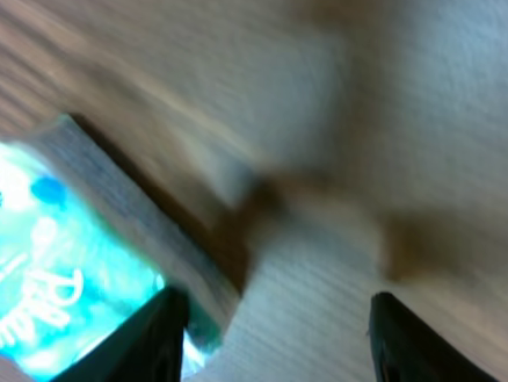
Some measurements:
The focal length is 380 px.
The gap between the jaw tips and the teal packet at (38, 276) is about 6.1 cm.
